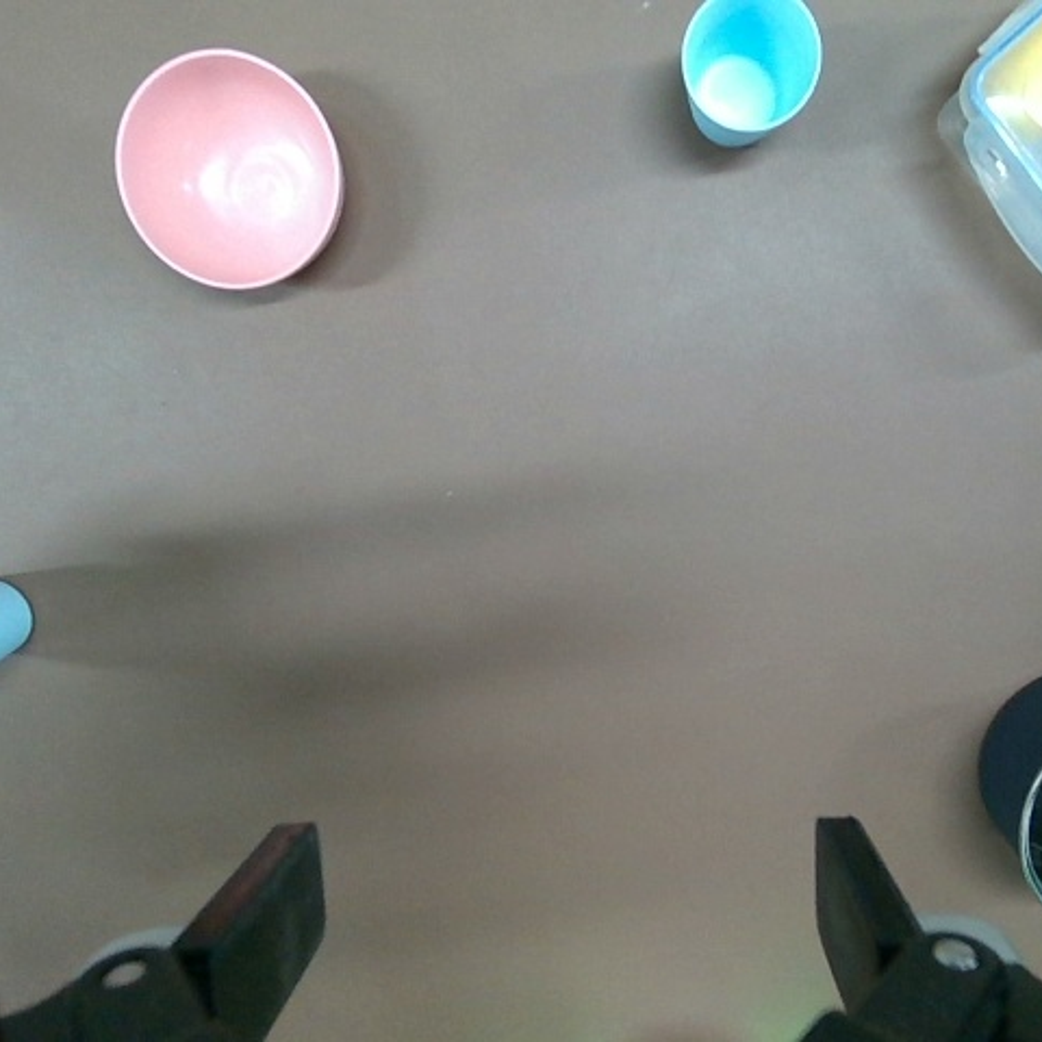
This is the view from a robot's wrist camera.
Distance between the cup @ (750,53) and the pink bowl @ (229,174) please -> 13.5 in
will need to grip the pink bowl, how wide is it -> 5.2 in
